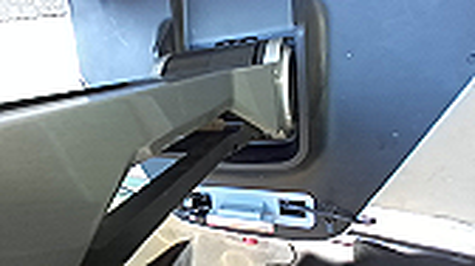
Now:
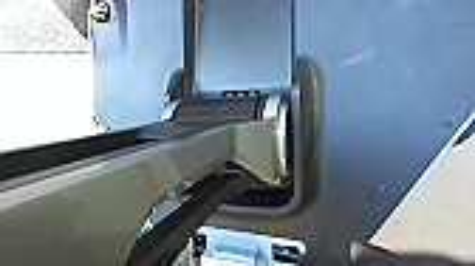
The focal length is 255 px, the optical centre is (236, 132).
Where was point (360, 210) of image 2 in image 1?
[371, 160]
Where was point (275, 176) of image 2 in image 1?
[279, 128]
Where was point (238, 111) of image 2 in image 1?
[235, 60]
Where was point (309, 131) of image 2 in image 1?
[315, 78]
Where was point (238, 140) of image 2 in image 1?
[236, 87]
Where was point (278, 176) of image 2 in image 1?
[282, 128]
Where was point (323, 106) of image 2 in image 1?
[330, 48]
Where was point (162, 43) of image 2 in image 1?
out of view
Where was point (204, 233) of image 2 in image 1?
[208, 192]
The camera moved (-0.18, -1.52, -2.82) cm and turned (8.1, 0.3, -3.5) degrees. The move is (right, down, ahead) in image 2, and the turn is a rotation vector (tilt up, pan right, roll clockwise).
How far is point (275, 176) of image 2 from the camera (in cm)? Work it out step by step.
Match in image 1: (279, 128)
Lens distortion: small
Without the rotation = (279, 128) rotated by (-8.1, -0.3, 3.5) degrees = (277, 167)
Parallax in y = 167 − 176 = -9 px, too small to triangulate
Depth ≈ 30.2 cm
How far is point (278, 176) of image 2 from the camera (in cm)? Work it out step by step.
Match in image 1: (282, 128)
Lens distortion: small
Without the rotation = (282, 128) rotated by (-8.1, -0.3, 3.5) degrees = (280, 167)
Parallax in y = 167 − 176 = -9 px, too small to triangulate
Depth ≈ 30.7 cm
